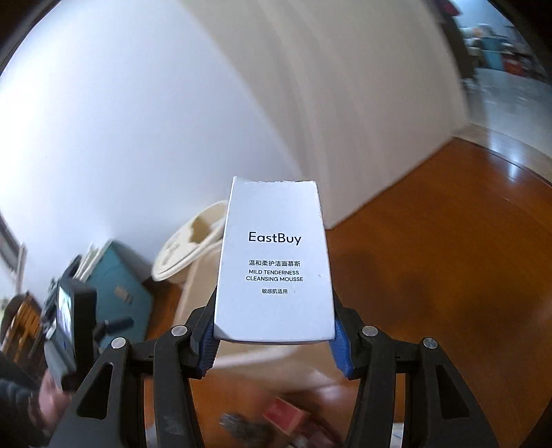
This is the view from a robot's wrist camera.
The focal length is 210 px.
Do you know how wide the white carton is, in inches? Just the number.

2.1

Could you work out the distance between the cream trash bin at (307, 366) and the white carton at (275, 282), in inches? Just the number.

7.0

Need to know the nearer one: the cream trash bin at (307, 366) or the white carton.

white carton

